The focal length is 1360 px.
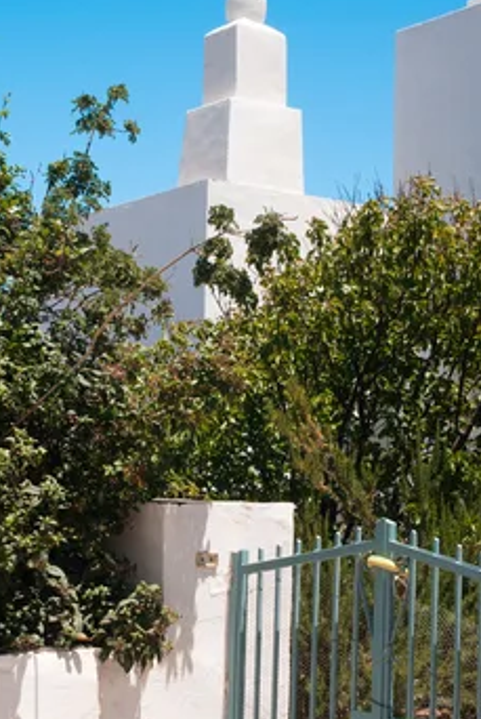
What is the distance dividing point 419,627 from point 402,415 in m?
2.71

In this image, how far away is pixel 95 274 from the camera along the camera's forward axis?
286 inches

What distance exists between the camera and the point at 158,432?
687 cm

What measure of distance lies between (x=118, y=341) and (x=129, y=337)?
0.61ft

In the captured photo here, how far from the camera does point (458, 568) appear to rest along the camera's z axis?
5.77 metres

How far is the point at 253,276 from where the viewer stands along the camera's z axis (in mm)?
14239

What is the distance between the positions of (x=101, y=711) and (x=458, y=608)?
213 centimetres

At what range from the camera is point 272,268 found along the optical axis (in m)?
11.5

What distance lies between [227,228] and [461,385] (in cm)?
276

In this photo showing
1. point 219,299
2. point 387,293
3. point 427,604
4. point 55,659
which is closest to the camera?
point 55,659

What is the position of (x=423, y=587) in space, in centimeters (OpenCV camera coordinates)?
(123, 153, 912)

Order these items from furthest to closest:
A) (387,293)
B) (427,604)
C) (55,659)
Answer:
1. (387,293)
2. (427,604)
3. (55,659)

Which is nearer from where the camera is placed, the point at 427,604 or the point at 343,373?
the point at 427,604

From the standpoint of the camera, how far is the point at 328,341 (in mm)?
10614

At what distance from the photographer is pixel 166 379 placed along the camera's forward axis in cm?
692

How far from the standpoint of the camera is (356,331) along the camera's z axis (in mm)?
10667

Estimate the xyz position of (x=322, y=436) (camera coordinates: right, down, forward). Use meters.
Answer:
(0.60, 0.56, 9.94)

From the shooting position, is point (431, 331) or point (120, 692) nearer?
point (120, 692)

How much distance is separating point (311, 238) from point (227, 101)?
542 centimetres

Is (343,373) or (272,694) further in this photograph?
(343,373)

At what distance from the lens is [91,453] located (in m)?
6.76

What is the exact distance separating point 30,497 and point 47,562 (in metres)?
0.36

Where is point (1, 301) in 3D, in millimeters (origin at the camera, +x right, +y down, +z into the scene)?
(-1170, -282, 6637)
